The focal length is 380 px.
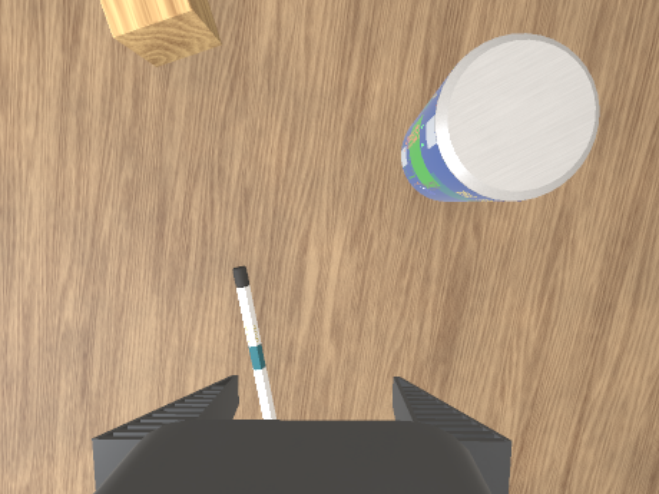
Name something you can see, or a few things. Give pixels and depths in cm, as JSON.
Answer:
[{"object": "block", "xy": [158, 15], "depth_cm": 22.1}, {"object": "pencil", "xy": [254, 341], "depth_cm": 28.3}, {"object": "can", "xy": [504, 123], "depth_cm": 14.7}]

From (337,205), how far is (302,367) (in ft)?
0.422

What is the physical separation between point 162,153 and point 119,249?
81mm

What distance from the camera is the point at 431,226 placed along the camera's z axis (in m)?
0.274

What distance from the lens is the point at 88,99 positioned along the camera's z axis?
280mm

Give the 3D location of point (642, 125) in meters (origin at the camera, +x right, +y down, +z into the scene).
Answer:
(0.220, -0.085, 0.256)

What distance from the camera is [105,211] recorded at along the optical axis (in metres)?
0.289

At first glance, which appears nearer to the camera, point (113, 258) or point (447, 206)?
point (447, 206)

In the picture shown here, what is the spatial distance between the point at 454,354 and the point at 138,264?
9.93 inches

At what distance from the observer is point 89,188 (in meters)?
0.288

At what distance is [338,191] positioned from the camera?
27.5 centimetres

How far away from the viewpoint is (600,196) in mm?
263

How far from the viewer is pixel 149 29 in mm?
227

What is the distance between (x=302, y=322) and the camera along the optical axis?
0.289 m

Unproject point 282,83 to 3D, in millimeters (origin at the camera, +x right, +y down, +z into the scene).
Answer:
(-33, -116, 269)

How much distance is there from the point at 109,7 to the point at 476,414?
36.8 centimetres
